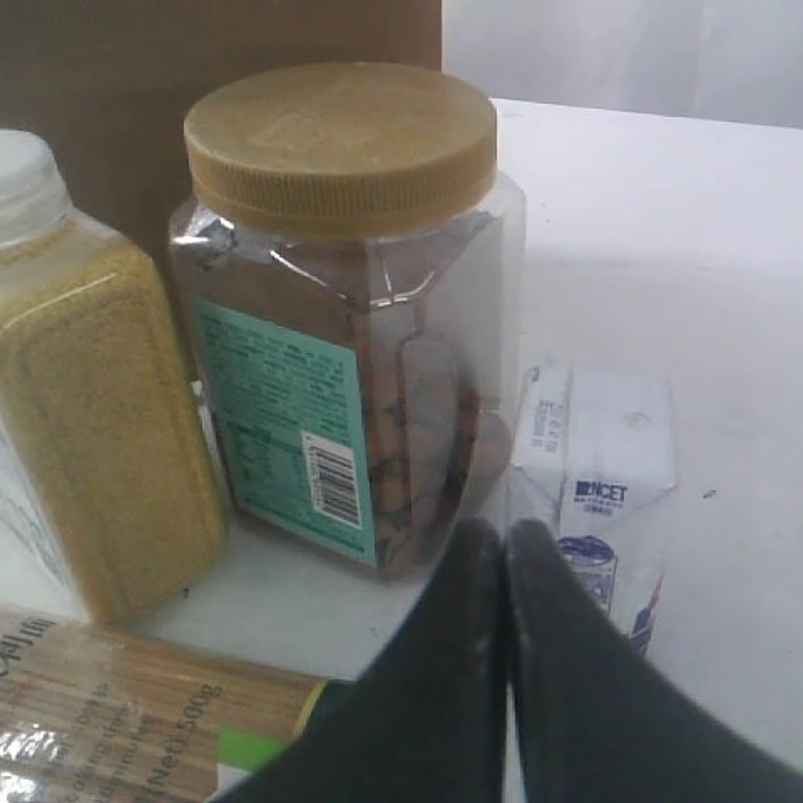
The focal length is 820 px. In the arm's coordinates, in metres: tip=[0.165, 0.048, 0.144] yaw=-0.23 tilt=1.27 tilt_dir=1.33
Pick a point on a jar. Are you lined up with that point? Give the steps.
Jar: at (348, 230)
Where the gripper would land if it went straight down: below the image
Gap right in the image ≈ -0.038 m
Gap up in the image ≈ 0.131 m
Image right, in the arm's axes = (cos(yaw), sin(yaw)) = (cos(-0.23), sin(-0.23)) = (0.974, -0.228)
Image up, in the arm's axes = (-sin(yaw), cos(yaw)) = (0.228, 0.974)
Move = gap right · image right + gap up · image up = -0.038 · (0.974, -0.228) + 0.131 · (0.228, 0.974) = (-0.007, 0.136) m
Target = tip + move = (0.165, 0.048) + (-0.007, 0.136) = (0.158, 0.184) m
Length of the move = √((-0.007)² + 0.136²) = 0.136 m
Lined up (within 0.02 m)? 0.136 ≥ 0.02, so no
